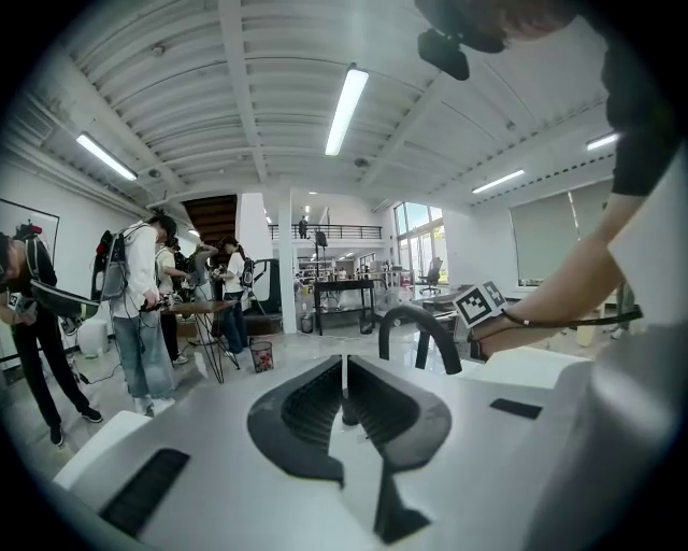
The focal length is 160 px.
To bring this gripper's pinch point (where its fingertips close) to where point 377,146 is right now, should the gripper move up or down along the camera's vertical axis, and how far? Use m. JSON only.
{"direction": "up", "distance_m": 2.091}

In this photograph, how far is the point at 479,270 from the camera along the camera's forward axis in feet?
13.691

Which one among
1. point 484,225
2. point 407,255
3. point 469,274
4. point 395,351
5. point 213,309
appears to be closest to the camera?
point 213,309

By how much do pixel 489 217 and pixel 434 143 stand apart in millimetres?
3401

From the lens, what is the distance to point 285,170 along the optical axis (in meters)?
2.642

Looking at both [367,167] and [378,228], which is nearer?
[367,167]

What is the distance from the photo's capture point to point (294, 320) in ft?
9.046

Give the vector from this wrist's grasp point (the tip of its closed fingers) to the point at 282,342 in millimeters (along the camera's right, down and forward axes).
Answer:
(-945, 981, 2190)

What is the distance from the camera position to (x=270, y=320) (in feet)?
8.734

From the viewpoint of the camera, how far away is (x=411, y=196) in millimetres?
3530

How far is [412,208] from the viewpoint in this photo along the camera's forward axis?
558.3 centimetres

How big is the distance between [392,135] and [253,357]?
3.325 meters

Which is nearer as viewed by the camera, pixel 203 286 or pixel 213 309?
pixel 213 309

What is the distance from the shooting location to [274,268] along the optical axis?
121.28 inches

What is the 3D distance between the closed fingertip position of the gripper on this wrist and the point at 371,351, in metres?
2.045

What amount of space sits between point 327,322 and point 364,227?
12.370 feet

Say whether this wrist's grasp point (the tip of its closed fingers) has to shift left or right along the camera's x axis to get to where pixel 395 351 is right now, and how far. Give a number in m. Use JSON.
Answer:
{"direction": "right", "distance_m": 0.627}

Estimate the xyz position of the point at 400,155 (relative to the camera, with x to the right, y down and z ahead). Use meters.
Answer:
(0.979, -2.059, 2.330)

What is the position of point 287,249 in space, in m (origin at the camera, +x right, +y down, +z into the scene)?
(-0.992, -0.468, 2.783)

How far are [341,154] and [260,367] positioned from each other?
3165 mm

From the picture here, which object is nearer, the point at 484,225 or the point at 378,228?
the point at 484,225

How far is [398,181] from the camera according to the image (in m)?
3.187

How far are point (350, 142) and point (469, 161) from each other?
2.249 metres

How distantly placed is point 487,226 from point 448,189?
1890 mm

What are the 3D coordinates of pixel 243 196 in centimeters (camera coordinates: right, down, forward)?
(-203.4, -161.3, 281.7)

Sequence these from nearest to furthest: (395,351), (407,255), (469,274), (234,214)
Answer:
(395,351)
(234,214)
(469,274)
(407,255)

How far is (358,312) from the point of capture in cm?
330.6
